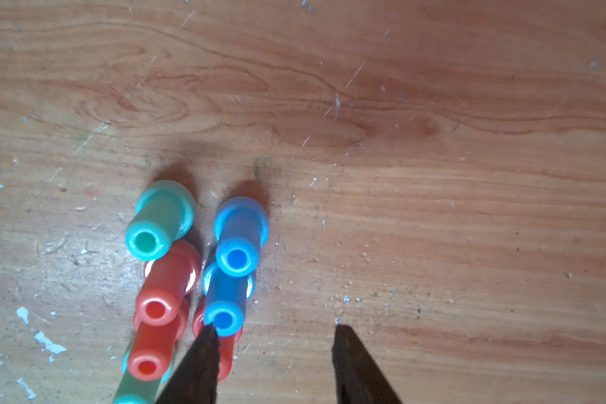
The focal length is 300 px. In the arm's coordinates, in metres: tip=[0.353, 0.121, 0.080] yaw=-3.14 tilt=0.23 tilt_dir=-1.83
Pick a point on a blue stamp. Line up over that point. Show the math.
Blue stamp: pixel (228, 301)
Going straight down, the gripper lands at: (272, 244)
Offset right in the image ≈ -0.019 m
Offset up in the image ≈ -0.007 m
Image right, in the arm's axes = (cos(yaw), sin(yaw)) = (cos(-3.14), sin(-3.14)) = (-1.000, -0.002)
Image up, in the arm's axes = (-sin(yaw), cos(yaw)) = (0.002, -1.000)
Move = offset right × image right + offset up × image up = -0.019 × (-1.000, -0.002) + (-0.007) × (0.002, -1.000) = (0.019, 0.007) m
Target = tip + move = (0.353, 0.121) + (0.019, 0.007) = (0.372, 0.128) m
Length of the move = √(0.019² + 0.007²) = 0.02025 m
Already lined up (within 0.02 m)? 0.02025 ≥ 0.02, so no
